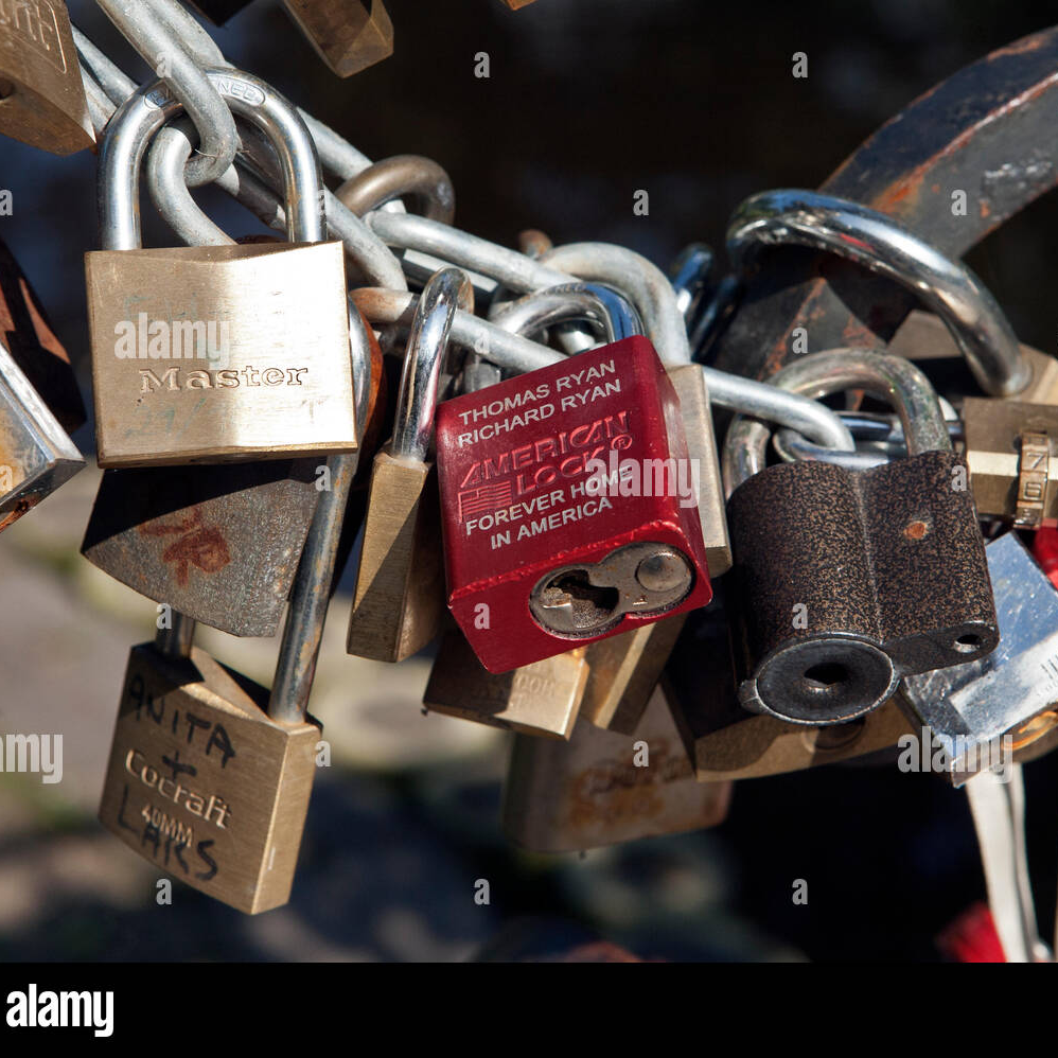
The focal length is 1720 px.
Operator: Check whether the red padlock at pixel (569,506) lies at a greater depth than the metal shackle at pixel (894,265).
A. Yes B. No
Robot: B
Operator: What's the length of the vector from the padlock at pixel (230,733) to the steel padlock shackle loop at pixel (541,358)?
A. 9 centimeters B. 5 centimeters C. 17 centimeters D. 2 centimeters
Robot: A
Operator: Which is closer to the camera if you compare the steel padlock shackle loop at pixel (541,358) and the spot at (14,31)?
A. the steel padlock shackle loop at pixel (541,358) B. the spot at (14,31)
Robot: B
